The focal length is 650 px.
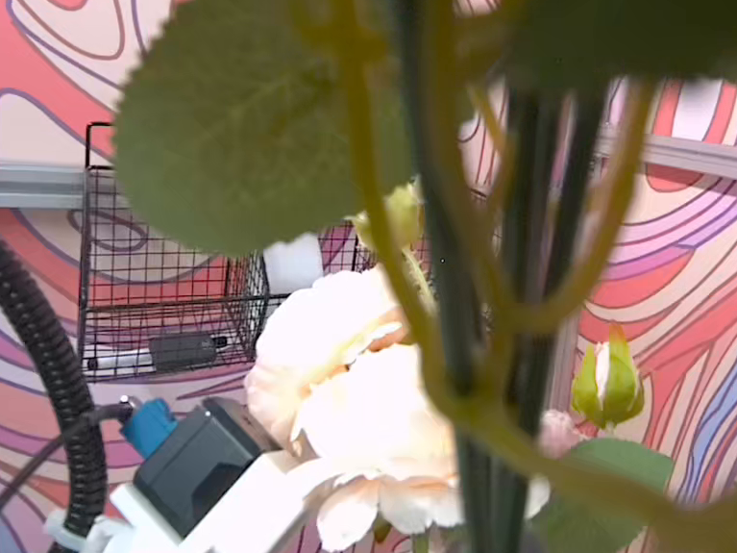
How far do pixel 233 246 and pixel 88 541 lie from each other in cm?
16.0

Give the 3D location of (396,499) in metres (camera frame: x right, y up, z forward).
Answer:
(0.010, -0.059, 0.194)

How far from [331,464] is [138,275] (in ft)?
1.561

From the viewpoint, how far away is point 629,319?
74.9cm

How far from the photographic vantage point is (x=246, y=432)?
0.688ft

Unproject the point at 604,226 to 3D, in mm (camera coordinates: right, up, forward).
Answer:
(27, 5, 71)

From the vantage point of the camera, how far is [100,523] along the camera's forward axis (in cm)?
22.0

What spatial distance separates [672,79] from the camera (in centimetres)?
5.8

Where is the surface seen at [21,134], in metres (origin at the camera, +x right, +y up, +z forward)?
(-0.273, 0.113, 0.579)

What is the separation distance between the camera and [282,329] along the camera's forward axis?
25.0 centimetres

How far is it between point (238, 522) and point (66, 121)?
1.558 ft

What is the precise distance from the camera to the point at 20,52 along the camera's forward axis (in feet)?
1.848

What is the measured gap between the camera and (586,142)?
0.062 meters

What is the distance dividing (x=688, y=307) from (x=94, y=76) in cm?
61.7

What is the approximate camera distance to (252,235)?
92 mm

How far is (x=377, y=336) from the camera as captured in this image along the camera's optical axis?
242mm
